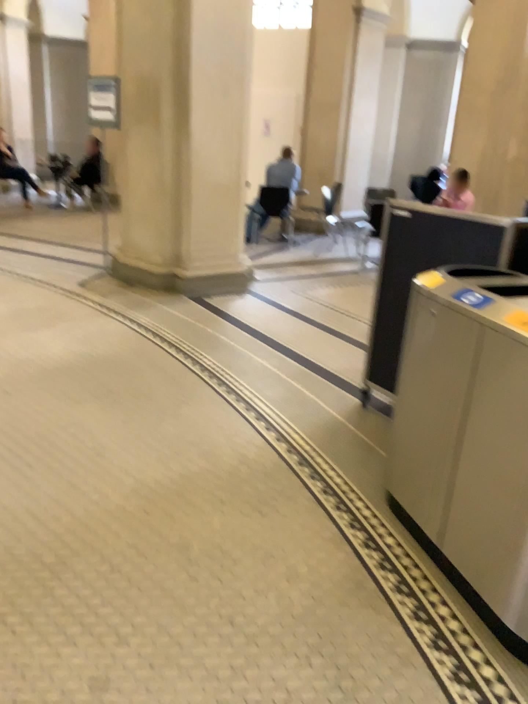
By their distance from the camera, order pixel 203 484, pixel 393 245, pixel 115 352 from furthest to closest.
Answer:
pixel 115 352
pixel 393 245
pixel 203 484

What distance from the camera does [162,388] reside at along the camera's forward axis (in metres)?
3.58

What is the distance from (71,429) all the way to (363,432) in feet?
5.04

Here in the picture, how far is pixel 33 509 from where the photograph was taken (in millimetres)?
2385

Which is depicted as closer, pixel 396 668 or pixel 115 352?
pixel 396 668

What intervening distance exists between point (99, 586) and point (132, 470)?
73cm

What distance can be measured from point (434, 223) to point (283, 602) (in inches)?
73.0

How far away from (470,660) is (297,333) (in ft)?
10.1

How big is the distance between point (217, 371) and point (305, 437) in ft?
3.19

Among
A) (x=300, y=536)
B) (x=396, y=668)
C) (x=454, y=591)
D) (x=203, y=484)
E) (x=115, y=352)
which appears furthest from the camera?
(x=115, y=352)

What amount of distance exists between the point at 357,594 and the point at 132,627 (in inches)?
30.2

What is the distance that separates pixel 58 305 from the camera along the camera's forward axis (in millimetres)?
4949

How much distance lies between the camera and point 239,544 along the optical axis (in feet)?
7.44

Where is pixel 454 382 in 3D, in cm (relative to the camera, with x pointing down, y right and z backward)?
(11, 64, -200)

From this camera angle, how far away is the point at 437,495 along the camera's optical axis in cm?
216

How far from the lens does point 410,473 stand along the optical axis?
93.0 inches

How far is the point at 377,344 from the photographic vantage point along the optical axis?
3316mm

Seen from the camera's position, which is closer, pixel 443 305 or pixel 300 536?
pixel 443 305

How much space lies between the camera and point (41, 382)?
3.50 meters

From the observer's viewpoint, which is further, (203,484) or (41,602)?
(203,484)

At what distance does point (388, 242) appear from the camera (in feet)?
10.2

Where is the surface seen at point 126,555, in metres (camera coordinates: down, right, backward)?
(0.76, -0.51, -2.17)

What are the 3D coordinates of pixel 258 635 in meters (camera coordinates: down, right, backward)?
(0.90, -0.02, -1.86)
